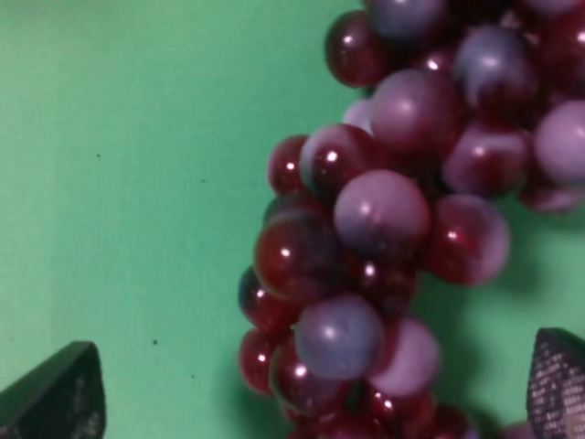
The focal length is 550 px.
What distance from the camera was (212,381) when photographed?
0.514ft

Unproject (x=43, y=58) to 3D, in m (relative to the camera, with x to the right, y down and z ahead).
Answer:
(-0.071, -0.047, 0.159)

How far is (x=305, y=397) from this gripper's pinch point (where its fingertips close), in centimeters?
0.8

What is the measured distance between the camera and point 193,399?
15.7 centimetres

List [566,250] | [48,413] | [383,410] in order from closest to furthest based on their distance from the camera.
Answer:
[48,413] → [383,410] → [566,250]

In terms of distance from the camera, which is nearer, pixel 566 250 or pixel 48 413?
pixel 48 413

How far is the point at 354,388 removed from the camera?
0.12 meters

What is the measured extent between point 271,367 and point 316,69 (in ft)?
0.27

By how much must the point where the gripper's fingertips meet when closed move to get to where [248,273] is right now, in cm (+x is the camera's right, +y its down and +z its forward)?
(-1.5, -1.9, 1.1)

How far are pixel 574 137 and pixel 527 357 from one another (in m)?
0.07

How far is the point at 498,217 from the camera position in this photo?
104 mm

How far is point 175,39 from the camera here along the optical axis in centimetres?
15.7

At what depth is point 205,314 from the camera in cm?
15.7

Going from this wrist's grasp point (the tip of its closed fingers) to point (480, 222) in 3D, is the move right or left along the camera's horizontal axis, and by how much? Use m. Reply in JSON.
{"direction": "right", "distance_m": 0.030}

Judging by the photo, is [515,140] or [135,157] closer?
[515,140]

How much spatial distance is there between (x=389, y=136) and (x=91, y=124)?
93 mm

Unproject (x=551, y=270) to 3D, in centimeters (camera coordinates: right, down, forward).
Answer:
(7.1, 1.3, 15.1)

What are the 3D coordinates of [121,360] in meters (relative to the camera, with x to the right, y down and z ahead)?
(-0.048, 0.039, 0.158)

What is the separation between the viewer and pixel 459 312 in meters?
0.15

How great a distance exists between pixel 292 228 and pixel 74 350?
0.167 ft

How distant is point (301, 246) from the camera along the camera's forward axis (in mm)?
98

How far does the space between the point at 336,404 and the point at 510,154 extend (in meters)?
0.06

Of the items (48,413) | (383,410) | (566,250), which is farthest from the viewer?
(566,250)

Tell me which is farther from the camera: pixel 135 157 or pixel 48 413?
pixel 135 157

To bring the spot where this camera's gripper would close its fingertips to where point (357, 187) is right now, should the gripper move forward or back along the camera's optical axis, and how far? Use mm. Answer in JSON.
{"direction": "back", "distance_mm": 22}

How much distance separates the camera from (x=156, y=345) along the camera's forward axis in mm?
158

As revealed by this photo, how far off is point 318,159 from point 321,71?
0.06m
